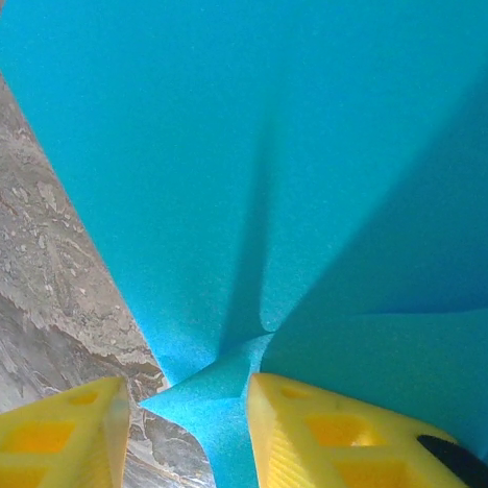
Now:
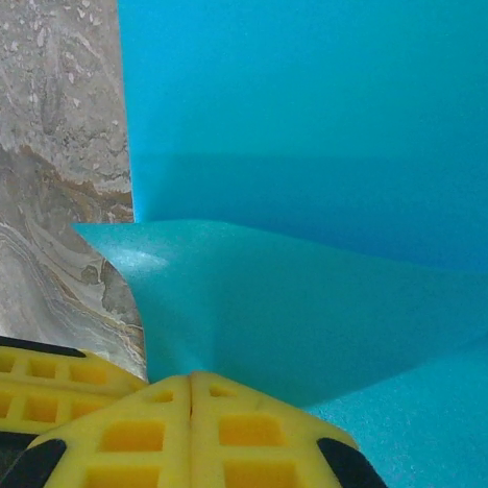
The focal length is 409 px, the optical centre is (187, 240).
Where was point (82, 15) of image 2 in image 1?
[67, 225]
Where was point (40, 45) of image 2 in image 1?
[42, 247]
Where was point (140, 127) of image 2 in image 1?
[138, 311]
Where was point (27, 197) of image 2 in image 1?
[66, 366]
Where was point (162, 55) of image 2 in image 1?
[136, 255]
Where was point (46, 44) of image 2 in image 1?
[46, 246]
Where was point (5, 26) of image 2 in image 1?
[13, 233]
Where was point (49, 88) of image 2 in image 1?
[58, 279]
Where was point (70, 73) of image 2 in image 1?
[71, 268]
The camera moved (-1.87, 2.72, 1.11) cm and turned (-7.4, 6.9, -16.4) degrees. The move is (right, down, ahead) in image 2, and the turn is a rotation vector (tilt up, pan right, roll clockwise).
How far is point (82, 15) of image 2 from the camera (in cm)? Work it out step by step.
Same point in image 1: (67, 225)
Lens distortion: small
Without the rotation = (67, 225) rotated by (7.4, -6.9, 16.4) degrees = (27, 127)
Disparity in y = 127 − 15 = 112 px
Pixels from centre = 127 − 240 = -113 px
Depth = (focal length × move down − pixels from centre × move ahead) ÷ disparity = (409 × 2.72 − (-113) × 1.11) ÷ 112 = (1112.48 − (-125.43)) ÷ 112 = 1237.91 ÷ 112 = 11.1 cm
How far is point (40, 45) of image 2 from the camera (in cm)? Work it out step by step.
Same point in image 1: (42, 247)
Lens distortion: small
Without the rotation = (42, 247) rotated by (7.4, -6.9, 16.4) degrees = (-6, 142)
Disparity in y = 142 − 45 = 97 px
Pixels from centre = 142 − 240 = -98 px
Depth = (focal length × move down − pixels from centre × move ahead) ÷ disparity = (409 × 2.72 − (-98) × 1.11) ÷ 97 = (1112.48 − (-108.78)) ÷ 97 = 1221.26 ÷ 97 = 12.6 cm
